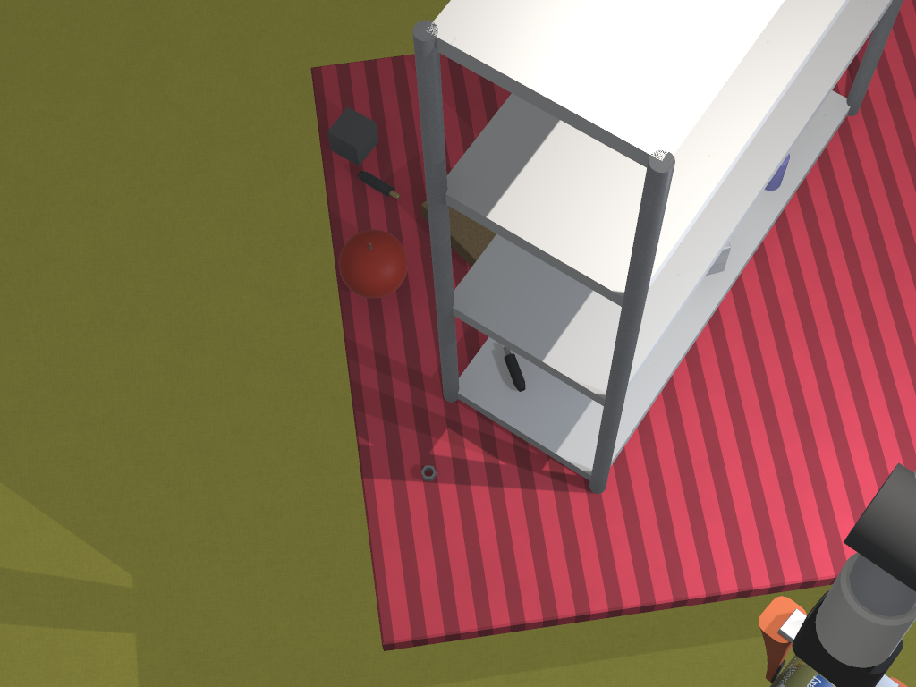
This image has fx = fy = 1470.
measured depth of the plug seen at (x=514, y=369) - 1.40 metres
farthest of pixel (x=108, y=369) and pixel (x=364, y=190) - Pixel (x=108, y=369)
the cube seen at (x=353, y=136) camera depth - 1.50 metres
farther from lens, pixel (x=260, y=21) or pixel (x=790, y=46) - Pixel (x=260, y=21)
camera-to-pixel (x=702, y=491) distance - 1.38 metres
